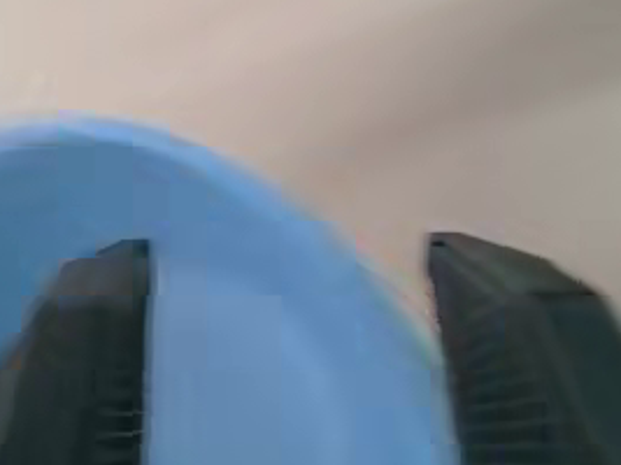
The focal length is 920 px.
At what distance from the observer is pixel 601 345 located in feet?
0.248

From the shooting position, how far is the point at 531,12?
1.142 ft

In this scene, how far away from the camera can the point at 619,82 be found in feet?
1.024

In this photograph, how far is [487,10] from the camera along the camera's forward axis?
357 mm

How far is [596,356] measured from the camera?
2.93 inches

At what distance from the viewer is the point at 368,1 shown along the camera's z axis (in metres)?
0.384
